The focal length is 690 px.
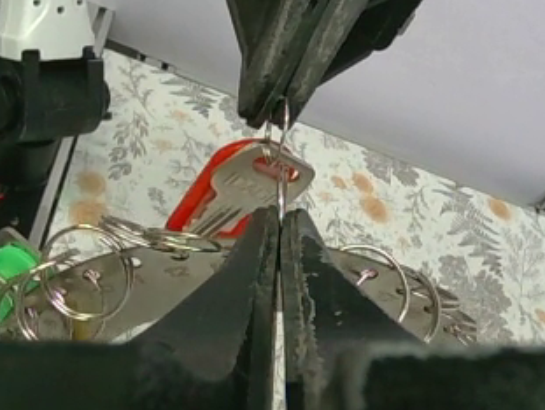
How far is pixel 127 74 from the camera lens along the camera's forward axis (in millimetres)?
781

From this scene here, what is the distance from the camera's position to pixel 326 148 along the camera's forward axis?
0.864 m

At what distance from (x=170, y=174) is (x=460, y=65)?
0.426 metres

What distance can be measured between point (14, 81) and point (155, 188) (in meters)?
0.212

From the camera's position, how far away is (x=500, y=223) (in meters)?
0.944

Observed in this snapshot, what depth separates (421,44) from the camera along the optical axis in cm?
87.1

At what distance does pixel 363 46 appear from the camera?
22.1cm

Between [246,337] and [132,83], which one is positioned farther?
[132,83]

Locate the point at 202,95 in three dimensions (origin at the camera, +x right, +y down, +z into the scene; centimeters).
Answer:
(-8.4, -13.2, 82.1)

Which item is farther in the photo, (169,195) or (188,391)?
(169,195)

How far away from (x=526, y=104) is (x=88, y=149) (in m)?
0.603

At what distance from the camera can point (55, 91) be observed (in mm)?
518

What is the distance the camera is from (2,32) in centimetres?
50.1

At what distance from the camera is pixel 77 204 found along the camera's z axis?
636 mm

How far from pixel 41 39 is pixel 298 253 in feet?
1.444

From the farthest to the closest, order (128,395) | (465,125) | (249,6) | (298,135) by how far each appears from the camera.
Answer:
(465,125) → (298,135) → (249,6) → (128,395)

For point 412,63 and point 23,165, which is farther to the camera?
point 412,63

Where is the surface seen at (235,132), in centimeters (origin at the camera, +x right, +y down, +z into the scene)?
(-4.3, -8.6, 80.5)

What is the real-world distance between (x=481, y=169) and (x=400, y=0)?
86.5cm

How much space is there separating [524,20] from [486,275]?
326 millimetres

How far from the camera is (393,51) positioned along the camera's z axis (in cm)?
88.0

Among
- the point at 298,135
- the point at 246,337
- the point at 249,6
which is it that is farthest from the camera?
the point at 298,135

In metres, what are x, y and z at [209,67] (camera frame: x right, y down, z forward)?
(-0.083, -0.182, 0.897)
